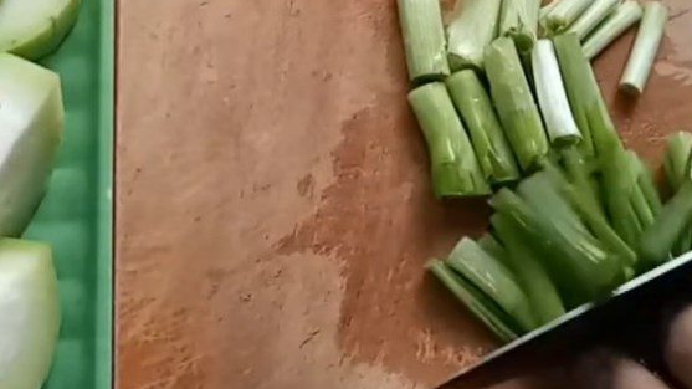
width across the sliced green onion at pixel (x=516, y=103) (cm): 1.1
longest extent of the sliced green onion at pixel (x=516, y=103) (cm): 3.9
